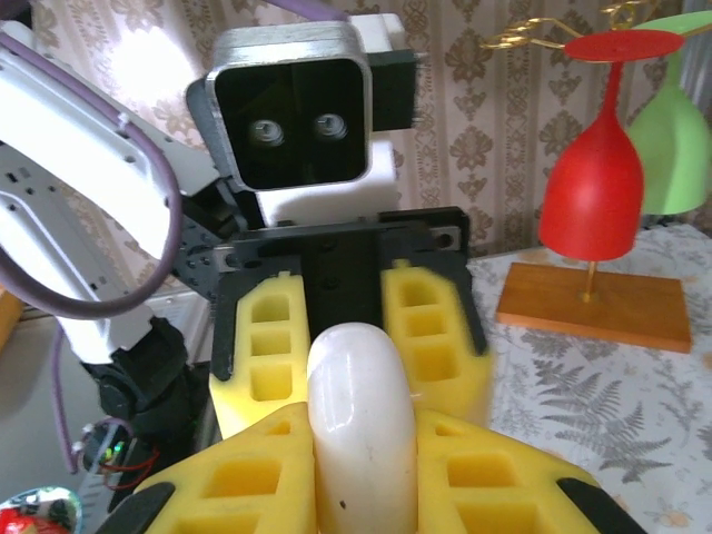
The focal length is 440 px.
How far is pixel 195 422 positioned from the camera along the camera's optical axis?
19.55 inches

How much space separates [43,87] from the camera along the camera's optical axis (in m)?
0.261

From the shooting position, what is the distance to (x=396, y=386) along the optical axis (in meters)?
0.080

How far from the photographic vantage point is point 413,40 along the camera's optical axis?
0.598 metres

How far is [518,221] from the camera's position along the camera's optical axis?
0.760 metres

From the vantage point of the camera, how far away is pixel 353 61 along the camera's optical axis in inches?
4.36

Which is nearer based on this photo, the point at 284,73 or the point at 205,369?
the point at 284,73

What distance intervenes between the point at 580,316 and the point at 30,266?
574 mm

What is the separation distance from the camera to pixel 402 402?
79mm

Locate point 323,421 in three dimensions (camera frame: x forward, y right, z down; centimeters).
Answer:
(7.6, -0.6, 2.7)

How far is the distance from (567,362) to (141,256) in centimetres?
66.9

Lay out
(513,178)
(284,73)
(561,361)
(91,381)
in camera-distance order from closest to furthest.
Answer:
(284,73) → (561,361) → (91,381) → (513,178)

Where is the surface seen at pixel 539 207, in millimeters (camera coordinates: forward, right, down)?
(749, 311, -102)

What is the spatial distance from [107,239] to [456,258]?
2.403 ft

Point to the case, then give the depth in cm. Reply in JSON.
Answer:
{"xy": [358, 423], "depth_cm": 7.4}

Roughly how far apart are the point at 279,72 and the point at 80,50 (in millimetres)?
634

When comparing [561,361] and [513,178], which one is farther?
[513,178]

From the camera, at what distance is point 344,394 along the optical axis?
78 mm
